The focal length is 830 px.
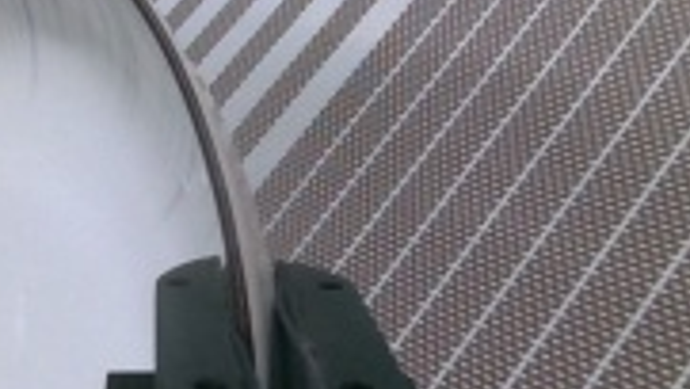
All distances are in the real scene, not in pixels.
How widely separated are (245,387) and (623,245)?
126 mm

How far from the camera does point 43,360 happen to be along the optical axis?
16.3 cm

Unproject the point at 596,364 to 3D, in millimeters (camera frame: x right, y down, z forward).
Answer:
(48, 34, 172)

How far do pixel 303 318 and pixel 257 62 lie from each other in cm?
18.3

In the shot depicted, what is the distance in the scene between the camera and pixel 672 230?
184 millimetres

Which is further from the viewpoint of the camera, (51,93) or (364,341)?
(51,93)

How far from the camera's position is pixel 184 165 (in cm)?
13.9

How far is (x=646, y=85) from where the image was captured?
0.209m

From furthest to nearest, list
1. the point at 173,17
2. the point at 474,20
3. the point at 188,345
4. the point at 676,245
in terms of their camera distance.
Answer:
1. the point at 173,17
2. the point at 474,20
3. the point at 676,245
4. the point at 188,345

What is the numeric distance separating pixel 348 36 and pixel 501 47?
4.7cm

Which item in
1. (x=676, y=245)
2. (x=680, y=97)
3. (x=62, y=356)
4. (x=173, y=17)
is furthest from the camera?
(x=173, y=17)

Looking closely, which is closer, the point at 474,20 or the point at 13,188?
the point at 13,188

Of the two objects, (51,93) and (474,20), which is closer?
(51,93)

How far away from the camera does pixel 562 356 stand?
175mm

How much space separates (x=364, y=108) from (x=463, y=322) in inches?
2.92

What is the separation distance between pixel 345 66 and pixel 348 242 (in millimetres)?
63

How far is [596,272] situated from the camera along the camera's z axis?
0.184 metres

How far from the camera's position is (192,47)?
0.284m

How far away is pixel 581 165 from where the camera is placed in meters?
0.201

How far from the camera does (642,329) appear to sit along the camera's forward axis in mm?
173

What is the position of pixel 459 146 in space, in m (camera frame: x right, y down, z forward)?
(0.027, -0.011, 0.217)

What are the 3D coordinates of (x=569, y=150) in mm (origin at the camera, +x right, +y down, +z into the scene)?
(50, -9, 205)

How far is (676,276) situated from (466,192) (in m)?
0.049
